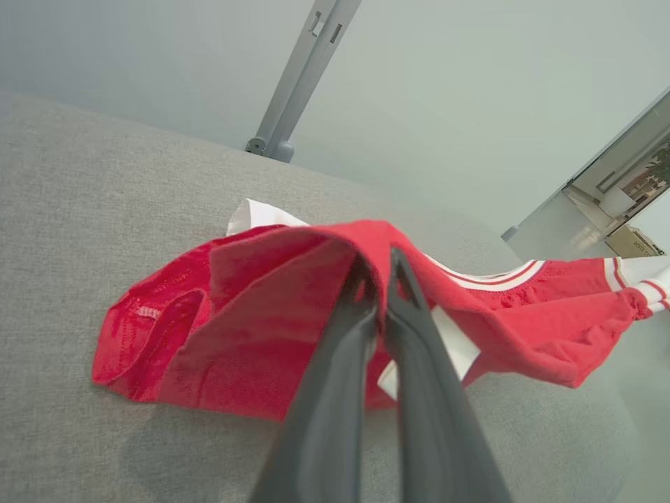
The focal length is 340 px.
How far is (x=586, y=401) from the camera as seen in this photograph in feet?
1.40

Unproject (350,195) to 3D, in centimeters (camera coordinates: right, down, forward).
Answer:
(2.0, -7.0, 43.0)

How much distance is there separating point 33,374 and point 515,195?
107.5 cm

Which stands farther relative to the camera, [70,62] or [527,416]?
[70,62]

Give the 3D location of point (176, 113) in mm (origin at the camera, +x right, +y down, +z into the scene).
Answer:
(-269, -235, 593)

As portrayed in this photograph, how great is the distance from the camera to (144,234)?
0.25 m

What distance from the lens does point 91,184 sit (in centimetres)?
25.6

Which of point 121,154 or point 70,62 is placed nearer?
point 121,154

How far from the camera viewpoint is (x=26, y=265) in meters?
0.20

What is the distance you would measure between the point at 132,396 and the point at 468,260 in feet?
1.44

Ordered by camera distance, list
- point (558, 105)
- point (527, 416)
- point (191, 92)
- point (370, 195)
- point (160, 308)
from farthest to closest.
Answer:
point (558, 105) > point (191, 92) > point (370, 195) > point (527, 416) > point (160, 308)

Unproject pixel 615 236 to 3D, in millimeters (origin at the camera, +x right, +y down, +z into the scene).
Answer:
(2534, -132, 2814)

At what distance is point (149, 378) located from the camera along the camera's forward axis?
7.46 inches

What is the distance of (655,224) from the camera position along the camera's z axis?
2.62 meters

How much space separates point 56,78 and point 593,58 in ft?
3.25

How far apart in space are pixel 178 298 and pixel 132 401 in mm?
57

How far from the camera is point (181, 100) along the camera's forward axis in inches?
22.82

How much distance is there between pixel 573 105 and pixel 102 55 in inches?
37.03

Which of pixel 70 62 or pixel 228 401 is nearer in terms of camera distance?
pixel 228 401

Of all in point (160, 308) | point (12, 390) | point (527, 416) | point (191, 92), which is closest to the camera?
point (12, 390)

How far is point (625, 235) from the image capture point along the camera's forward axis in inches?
107.83

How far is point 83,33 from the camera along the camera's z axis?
1.589 feet

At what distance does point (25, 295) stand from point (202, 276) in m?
0.09
